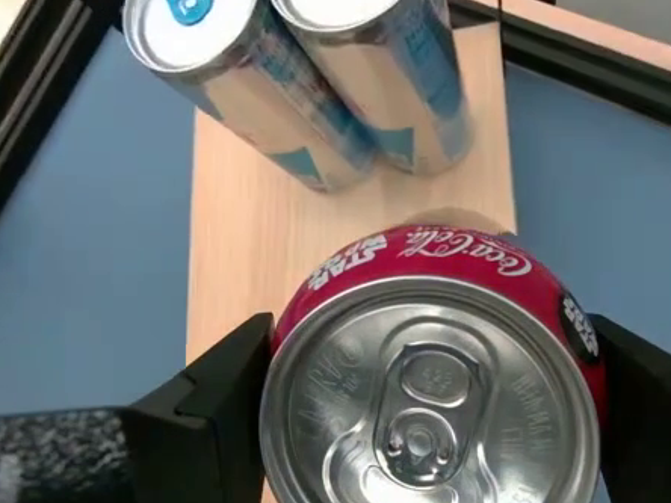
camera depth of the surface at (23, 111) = 44 cm.
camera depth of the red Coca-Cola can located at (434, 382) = 8 cm.
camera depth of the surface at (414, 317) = 8 cm.
